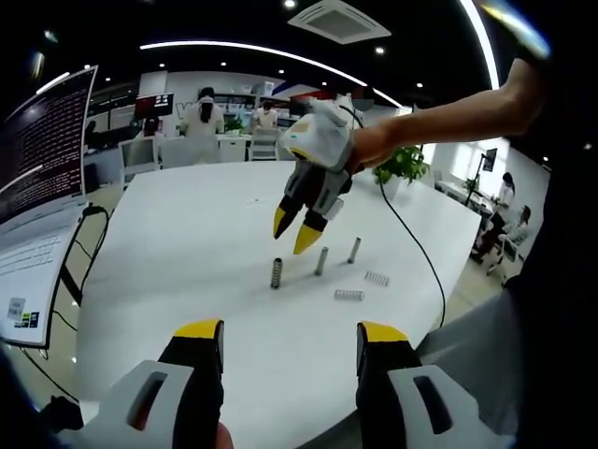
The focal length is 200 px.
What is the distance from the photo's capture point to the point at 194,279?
1.018ft

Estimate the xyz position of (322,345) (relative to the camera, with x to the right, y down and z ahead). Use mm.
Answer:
(40, 154, 241)

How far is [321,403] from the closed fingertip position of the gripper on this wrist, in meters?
0.15

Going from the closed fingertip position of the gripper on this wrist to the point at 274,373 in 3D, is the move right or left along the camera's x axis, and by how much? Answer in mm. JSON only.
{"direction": "left", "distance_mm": 27}

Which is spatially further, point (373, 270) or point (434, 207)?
point (434, 207)

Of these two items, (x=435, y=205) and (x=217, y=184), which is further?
(x=435, y=205)

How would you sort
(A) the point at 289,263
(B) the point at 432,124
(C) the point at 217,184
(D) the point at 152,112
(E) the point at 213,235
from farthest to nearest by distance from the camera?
(D) the point at 152,112, (C) the point at 217,184, (E) the point at 213,235, (A) the point at 289,263, (B) the point at 432,124

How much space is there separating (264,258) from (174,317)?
20.9cm

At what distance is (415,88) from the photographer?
11.472ft

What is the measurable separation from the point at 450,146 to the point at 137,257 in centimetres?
608.5

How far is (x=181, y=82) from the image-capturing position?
11.907ft

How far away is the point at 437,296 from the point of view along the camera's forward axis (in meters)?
0.34

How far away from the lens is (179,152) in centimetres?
106.3

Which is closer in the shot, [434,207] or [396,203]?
[396,203]

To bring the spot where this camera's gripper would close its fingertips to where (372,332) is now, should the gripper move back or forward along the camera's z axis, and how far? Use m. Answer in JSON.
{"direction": "back", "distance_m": 0.028}

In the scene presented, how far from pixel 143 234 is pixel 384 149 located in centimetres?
53.5

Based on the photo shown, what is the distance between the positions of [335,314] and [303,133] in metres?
0.26

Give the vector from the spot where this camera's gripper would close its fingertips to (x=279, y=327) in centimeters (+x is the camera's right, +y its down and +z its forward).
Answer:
(-2.3, 7.5, 14.4)

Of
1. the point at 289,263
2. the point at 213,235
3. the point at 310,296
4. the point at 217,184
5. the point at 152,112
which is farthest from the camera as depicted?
the point at 152,112

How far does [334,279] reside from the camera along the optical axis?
0.36 metres

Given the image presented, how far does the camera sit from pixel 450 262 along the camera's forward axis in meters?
0.47

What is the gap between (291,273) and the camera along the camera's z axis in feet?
1.19

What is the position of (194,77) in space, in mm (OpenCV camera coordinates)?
(-2764, -4380, 3697)

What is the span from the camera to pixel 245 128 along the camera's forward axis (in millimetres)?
3460

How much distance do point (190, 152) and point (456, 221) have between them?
1.72 m

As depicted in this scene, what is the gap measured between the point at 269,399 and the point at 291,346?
0.08m

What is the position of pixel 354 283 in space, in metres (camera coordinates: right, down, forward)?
(0.116, 0.095, 0.359)
